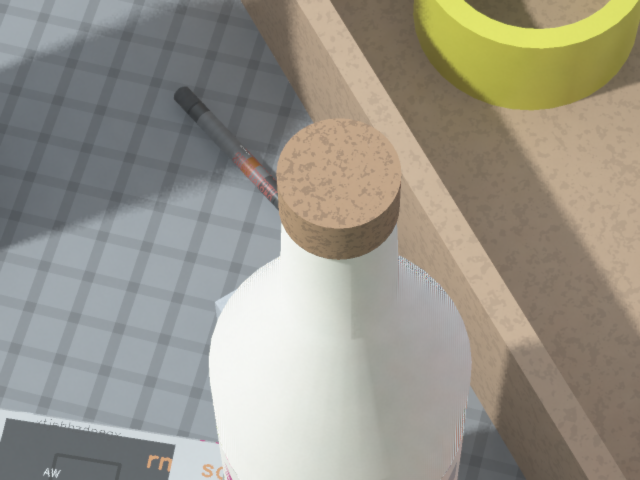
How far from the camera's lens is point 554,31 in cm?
81.4

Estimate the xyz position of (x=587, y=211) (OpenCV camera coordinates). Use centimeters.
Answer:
(10.6, -1.1, 83.3)

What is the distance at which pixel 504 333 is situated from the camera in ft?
2.401

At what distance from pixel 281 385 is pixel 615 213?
29.4cm

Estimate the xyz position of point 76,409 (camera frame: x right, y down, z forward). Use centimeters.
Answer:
(-9.3, 6.5, 80.2)

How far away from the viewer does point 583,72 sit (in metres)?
0.836

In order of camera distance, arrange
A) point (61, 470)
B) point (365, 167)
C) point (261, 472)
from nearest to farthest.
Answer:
point (365, 167), point (261, 472), point (61, 470)

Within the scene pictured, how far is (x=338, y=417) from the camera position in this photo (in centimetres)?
57.3

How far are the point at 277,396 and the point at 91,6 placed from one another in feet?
1.139

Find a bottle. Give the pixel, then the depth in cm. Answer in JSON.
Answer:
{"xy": [340, 332], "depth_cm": 55.0}

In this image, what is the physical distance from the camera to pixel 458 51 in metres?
0.834

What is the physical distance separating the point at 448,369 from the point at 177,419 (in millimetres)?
230

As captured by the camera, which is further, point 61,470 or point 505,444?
point 505,444

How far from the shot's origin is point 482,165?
0.843m

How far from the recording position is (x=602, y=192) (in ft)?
2.746

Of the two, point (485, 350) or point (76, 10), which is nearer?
point (485, 350)

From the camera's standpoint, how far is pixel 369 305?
54.1cm

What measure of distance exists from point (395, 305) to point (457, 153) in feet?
0.963
